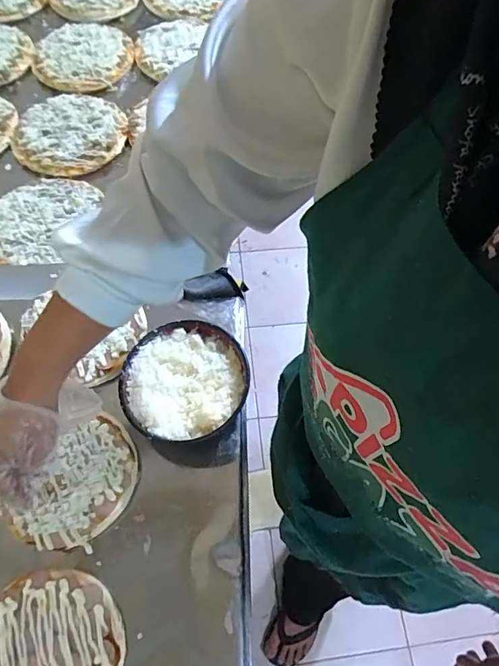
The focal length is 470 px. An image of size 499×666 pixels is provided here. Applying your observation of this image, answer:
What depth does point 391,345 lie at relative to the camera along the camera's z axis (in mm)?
206

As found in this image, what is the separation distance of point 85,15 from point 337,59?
1.152 meters

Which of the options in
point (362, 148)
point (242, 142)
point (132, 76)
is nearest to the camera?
point (362, 148)

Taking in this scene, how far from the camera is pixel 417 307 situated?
0.613ft

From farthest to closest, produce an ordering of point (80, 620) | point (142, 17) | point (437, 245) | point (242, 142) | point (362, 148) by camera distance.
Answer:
1. point (142, 17)
2. point (80, 620)
3. point (242, 142)
4. point (362, 148)
5. point (437, 245)

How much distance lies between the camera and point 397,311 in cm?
19.9

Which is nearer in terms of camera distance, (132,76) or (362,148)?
(362,148)

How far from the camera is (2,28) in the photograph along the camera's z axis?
1057 millimetres

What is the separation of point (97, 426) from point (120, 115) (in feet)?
2.138

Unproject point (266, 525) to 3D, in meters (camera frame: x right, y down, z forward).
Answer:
(0.049, 0.522, 1.271)

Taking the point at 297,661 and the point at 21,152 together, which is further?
the point at 297,661

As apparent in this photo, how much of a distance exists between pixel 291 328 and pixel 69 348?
118.0 cm

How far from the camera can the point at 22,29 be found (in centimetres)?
106.8

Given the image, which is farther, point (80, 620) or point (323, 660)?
point (323, 660)

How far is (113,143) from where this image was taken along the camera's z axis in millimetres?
881

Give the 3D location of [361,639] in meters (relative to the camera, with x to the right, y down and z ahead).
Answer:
(0.282, 0.764, 1.153)

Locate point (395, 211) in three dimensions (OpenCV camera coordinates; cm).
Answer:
(6.6, -5.5, 20.7)

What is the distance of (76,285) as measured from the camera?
0.379 m

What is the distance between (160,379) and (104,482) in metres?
0.126

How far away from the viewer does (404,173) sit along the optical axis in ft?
0.662

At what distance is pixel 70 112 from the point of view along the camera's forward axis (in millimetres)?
907

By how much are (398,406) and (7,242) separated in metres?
0.737

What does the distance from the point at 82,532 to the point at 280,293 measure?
1.225 meters
